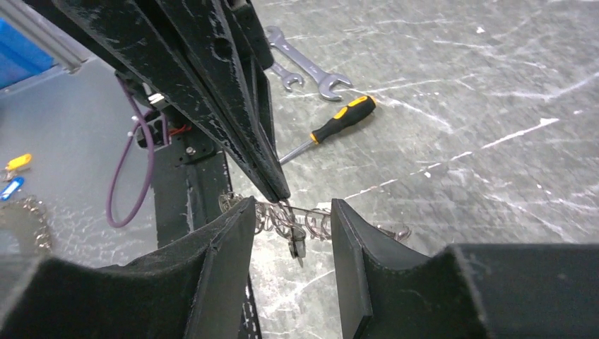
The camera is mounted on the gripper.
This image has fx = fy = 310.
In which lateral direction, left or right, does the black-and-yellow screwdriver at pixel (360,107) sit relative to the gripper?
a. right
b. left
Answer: a
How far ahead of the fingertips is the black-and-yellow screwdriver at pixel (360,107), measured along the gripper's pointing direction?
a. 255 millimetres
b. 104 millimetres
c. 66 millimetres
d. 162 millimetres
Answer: a
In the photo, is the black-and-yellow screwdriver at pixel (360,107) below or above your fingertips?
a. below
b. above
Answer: b
